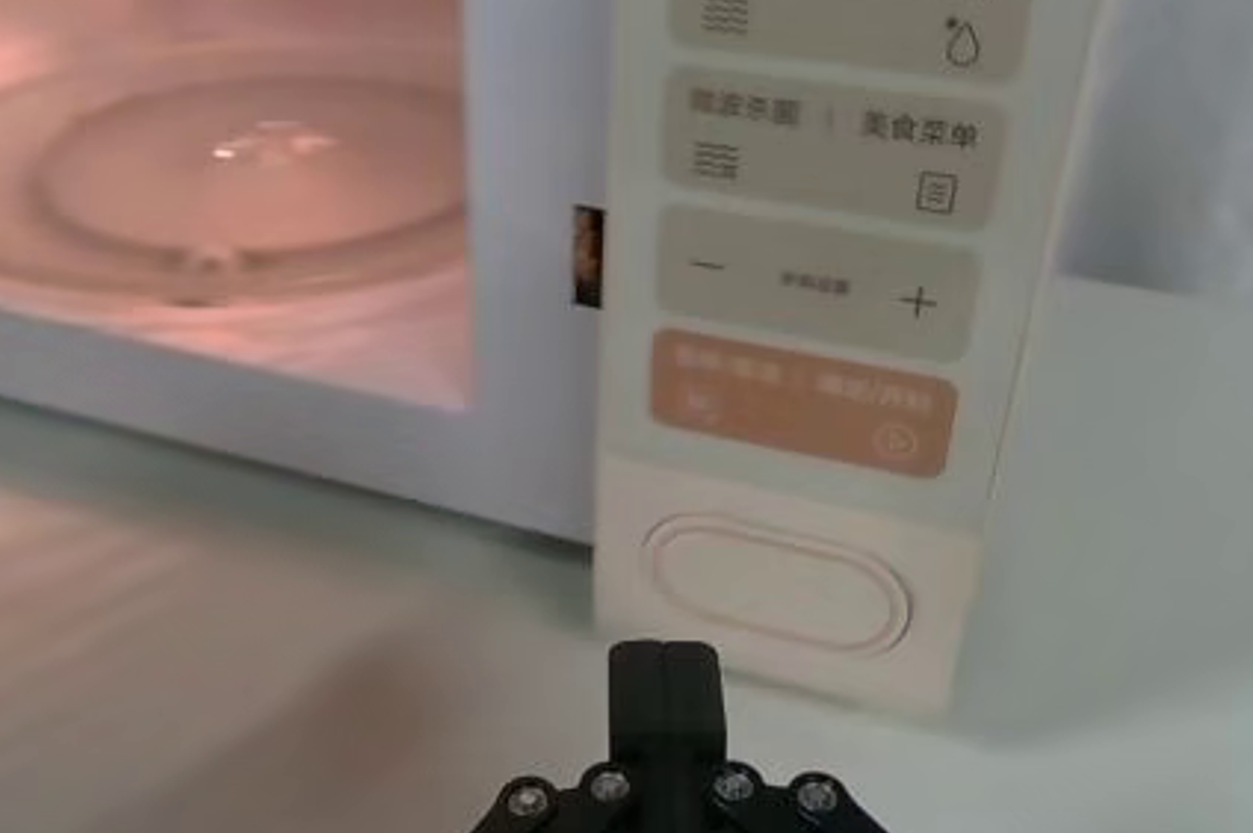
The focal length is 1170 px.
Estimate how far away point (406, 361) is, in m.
0.310
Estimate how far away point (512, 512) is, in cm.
29.6
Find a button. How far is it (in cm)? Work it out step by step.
Pixel: (740, 574)
Opposite edges: (646, 553), (910, 614)
Span in pixels = √((910 − 646)² + (614 − 553)²) = 271 px
Physical span ≈ 5.7 cm
Distance from the camera = focal length × physical span / span in pixels = 1170 × 5.7 / 271 = 24.6 cm
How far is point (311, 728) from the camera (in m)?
0.262
